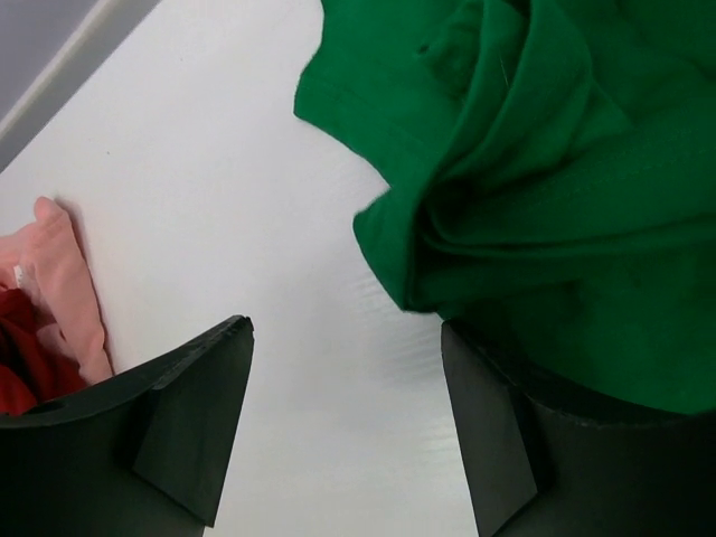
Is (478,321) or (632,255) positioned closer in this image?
(632,255)

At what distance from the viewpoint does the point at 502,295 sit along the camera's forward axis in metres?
0.145

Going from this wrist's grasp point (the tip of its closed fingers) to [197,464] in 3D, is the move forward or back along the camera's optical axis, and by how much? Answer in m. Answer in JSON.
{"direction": "back", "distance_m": 0.048}

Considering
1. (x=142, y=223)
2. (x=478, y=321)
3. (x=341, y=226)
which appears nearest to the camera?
(x=478, y=321)

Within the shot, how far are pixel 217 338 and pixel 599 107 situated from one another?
12.5 cm

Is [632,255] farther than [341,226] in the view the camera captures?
No

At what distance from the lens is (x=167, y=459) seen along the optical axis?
86mm

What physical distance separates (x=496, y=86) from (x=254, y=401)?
0.212m

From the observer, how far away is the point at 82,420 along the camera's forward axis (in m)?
0.064

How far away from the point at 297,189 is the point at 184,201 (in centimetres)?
8.4

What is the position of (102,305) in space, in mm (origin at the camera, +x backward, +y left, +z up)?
(-320, 190, -23)

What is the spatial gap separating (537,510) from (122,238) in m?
0.301

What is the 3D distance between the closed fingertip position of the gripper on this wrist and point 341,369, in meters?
0.078

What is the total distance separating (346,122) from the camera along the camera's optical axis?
19.3 cm

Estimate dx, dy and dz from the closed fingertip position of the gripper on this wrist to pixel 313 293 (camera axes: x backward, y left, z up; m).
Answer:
(-0.073, 0.018, 0.007)

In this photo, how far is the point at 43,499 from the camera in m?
0.057

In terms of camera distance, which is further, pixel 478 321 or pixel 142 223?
pixel 142 223

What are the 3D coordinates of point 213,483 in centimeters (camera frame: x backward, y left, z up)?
(-11.1, 3.8, -5.4)

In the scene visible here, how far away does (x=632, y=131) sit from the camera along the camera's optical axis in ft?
0.401

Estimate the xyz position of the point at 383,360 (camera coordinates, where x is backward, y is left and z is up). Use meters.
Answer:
(-0.208, -0.010, -0.041)

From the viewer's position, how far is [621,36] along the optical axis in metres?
0.133

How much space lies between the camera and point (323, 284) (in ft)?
0.716

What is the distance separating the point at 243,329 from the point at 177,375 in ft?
0.154

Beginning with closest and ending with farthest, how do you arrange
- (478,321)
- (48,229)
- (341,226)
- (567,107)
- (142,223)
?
(567,107)
(478,321)
(341,226)
(142,223)
(48,229)

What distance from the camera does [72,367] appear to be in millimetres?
306

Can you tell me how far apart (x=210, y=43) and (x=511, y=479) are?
0.804 feet

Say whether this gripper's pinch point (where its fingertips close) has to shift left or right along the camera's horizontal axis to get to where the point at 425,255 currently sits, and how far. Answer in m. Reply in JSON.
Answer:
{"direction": "right", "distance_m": 0.026}
